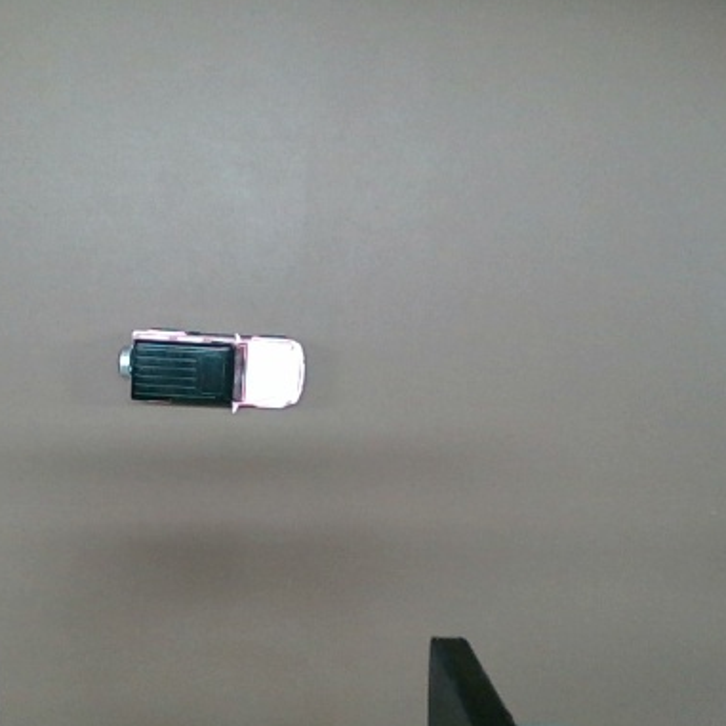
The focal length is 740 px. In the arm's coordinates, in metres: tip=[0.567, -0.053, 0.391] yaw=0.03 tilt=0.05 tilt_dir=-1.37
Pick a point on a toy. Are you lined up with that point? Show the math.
Toy: at (212, 374)
Going straight down, the gripper lands at: (241, 393)
Gap right in the image ≈ -0.020 m
Gap up in the image ≈ 0.017 m
Image right, in the arm's axes = (cos(yaw), sin(yaw)) = (cos(0.03), sin(0.03)) = (1.000, 0.030)
Image up, in the arm's axes = (-sin(yaw), cos(yaw)) = (-0.030, 1.000)
Move = gap right · image right + gap up · image up = -0.020 · (1.000, 0.030) + 0.017 · (-0.030, 1.000) = (-0.021, 0.016) m
Target = tip + move = (0.567, -0.053) + (-0.021, 0.016) = (0.546, -0.037) m
Distance to move = √((-0.021)² + 0.016²) = 0.026 m
Lined up (within 0.02 m)? 0.026 ≥ 0.02, so no
